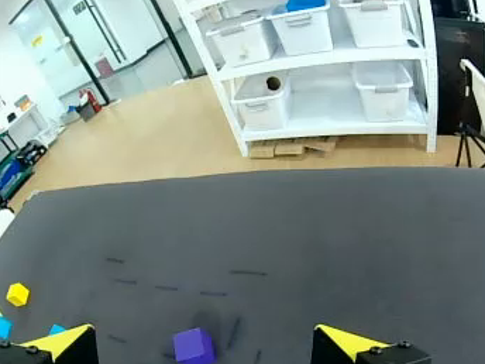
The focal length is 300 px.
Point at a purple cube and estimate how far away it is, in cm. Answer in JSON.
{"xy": [195, 352], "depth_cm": 26.2}
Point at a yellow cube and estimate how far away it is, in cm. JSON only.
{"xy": [19, 292], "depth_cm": 45.6}
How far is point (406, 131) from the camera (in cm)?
125.0
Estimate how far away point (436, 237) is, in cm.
26.4
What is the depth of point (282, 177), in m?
0.425
